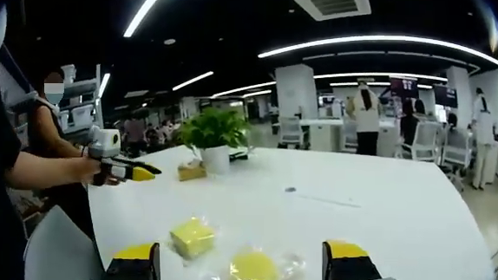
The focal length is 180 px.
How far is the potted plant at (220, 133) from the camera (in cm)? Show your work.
Real size ≈ 26.2 cm
Edges: (200, 152), (240, 116)
Apparent size = sqrt((240 - 200)^2 + (152 - 116)^2) = 54 px
Distance from the camera = focal length * real size / apparent size = 180 * 26.2 / 54 = 87.3 cm
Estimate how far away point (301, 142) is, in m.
3.22
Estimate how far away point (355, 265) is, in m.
0.07
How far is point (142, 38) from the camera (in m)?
2.36
